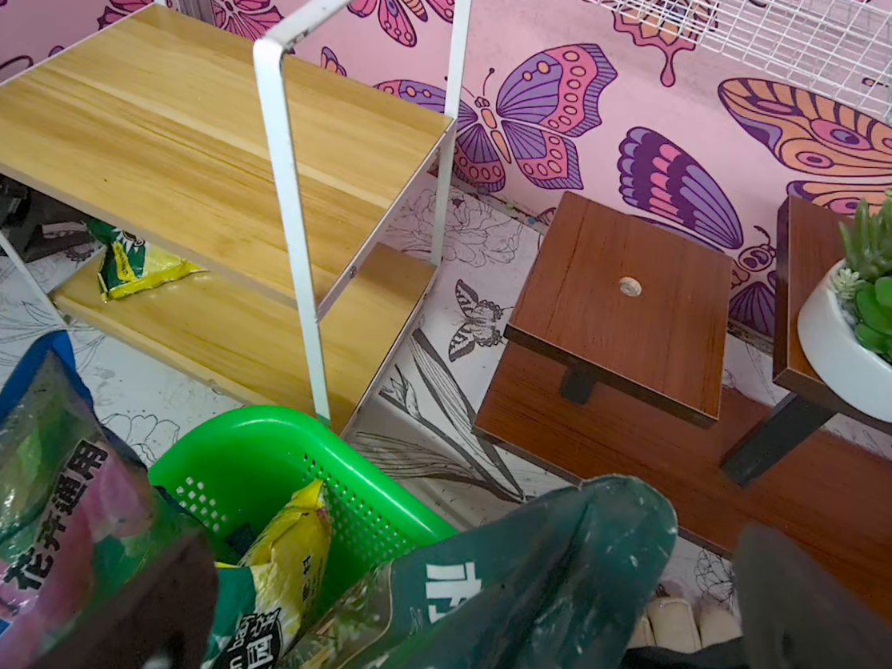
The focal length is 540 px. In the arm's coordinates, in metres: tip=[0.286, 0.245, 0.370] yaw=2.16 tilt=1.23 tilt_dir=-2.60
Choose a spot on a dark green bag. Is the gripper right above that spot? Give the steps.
Dark green bag: at (473, 646)
Where the gripper would land: (442, 651)
Error right in the image ~ 0.008 m
Error up in the image ~ 0.001 m
Image right, in the arm's axes = (cos(yaw), sin(yaw)) = (cos(2.16), sin(2.16)) = (-0.556, 0.831)
Image up, in the arm's axes = (-sin(yaw), cos(yaw)) = (-0.831, -0.556)
Move = error right * image right + error up * image up = 0.008 * (-0.556, 0.831) + 0.001 * (-0.831, -0.556) = (-0.005, 0.006) m
Goal = tip + move = (0.286, 0.245) + (-0.005, 0.006) = (0.281, 0.251) m
Distance to move = sqrt((-0.005)**2 + 0.006**2) = 0.008 m
Lined up (within 0.02 m)? 0.008 < 0.02, so yes
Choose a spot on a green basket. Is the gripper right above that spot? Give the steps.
Green basket: at (233, 470)
Where the gripper would land: (442, 651)
Error right in the image ~ -0.135 m
Error up in the image ~ 0.131 m
Image right, in the arm's axes = (cos(yaw), sin(yaw)) = (cos(2.16), sin(2.16)) = (-0.556, 0.831)
Image up, in the arm's axes = (-sin(yaw), cos(yaw)) = (-0.831, -0.556)
Move = error right * image right + error up * image up = -0.135 * (-0.556, 0.831) + 0.131 * (-0.831, -0.556) = (-0.034, -0.185) m
Goal = tip + move = (0.286, 0.245) + (-0.034, -0.185) = (0.252, 0.060) m
Distance to move = sqrt((-0.034)**2 + (-0.185)**2) = 0.188 m
Lined up (within 0.02 m)? 0.188 >= 0.02, so no
